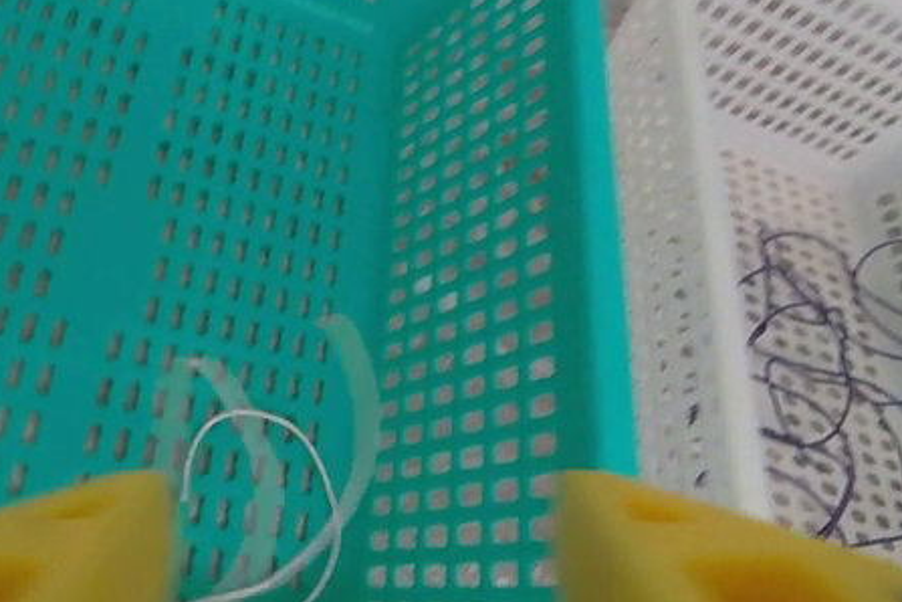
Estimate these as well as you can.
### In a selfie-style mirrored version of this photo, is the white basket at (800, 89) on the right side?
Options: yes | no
no

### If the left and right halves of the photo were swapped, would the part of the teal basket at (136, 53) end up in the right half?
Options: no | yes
yes

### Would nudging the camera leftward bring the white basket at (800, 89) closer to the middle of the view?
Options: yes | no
no

